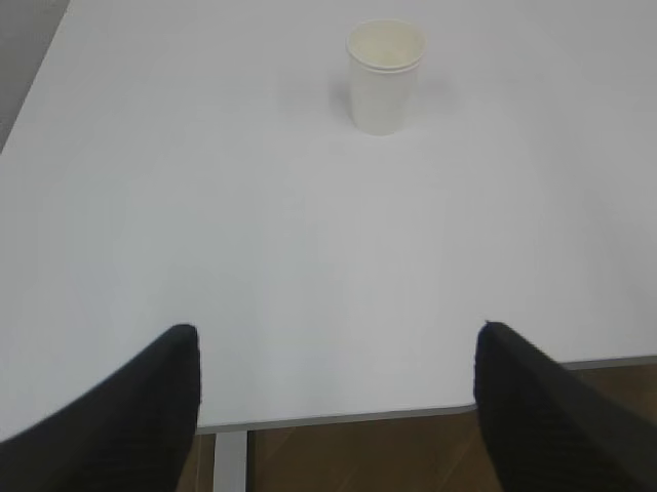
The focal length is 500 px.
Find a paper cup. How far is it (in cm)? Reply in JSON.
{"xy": [386, 46], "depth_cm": 48.6}
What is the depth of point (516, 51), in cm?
58.4
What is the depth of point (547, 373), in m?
0.091
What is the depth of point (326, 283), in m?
0.403
